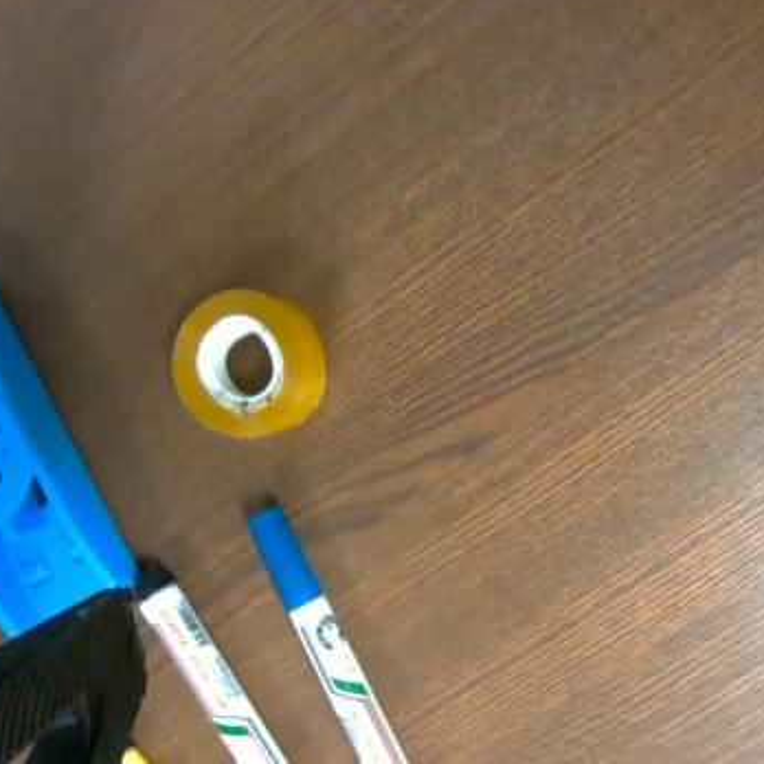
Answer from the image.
**If you stood in front of the camera, facing it, which way, right or left, would you turn your head to look straight at the tape roll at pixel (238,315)?**
right

**Should the camera swing left or right to bring the tape roll toward the centre of the view?**
left

